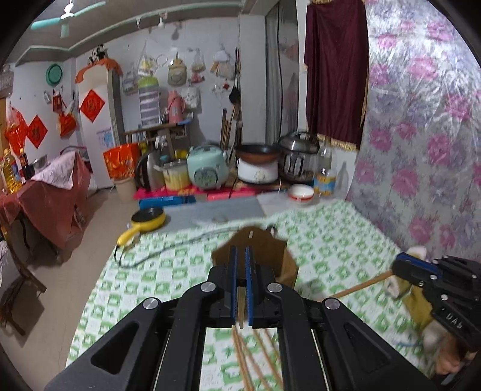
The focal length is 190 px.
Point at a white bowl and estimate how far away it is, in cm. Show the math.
Location: (301, 192)
Edge pixels: (287, 192), (314, 192)
Apparent size = 314 − 287 = 27 px
Real size ≈ 12.1 cm
Depth = focal length × real size ÷ apparent size = 190 × 12.1 ÷ 27 = 85.1 cm
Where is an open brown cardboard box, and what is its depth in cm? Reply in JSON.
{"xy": [258, 244], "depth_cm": 32.8}
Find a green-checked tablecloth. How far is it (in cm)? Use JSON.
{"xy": [331, 235], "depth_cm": 57.2}
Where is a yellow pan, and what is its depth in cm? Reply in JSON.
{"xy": [149, 220], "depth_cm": 65.9}
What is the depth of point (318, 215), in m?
0.688
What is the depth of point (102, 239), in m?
1.253
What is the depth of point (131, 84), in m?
1.699
